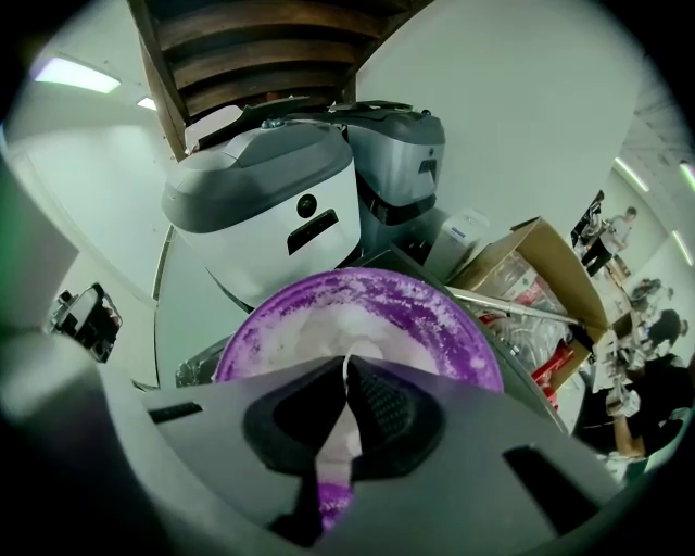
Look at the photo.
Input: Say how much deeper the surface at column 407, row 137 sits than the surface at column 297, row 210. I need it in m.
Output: About 0.182 m.
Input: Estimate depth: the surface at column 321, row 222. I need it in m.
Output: About 0.398 m.
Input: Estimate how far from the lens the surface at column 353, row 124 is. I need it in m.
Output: About 0.553 m.
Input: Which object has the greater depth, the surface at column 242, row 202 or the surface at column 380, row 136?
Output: The surface at column 380, row 136.
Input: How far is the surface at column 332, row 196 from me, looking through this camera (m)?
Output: About 0.383 m.
